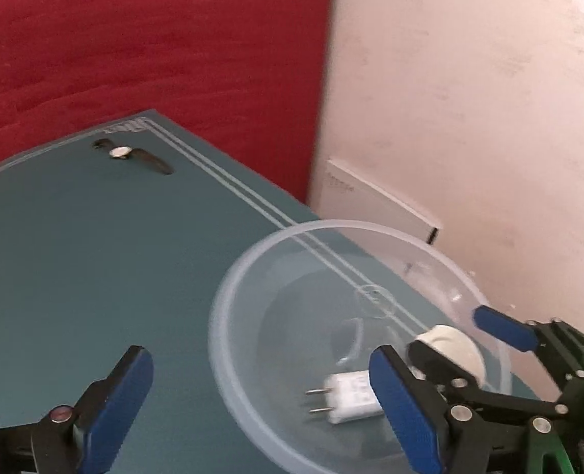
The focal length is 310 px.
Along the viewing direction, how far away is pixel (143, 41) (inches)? It's 18.3 inches away.
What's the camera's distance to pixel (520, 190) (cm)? Looks like 55.2 centimeters.
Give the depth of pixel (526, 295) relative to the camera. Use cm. Looks like 59.3 centimeters.
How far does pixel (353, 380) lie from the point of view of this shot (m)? Roughly 0.175 meters from the viewpoint.
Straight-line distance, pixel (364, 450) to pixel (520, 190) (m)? Best guess: 0.647 meters.
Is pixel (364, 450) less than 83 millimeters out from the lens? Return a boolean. false
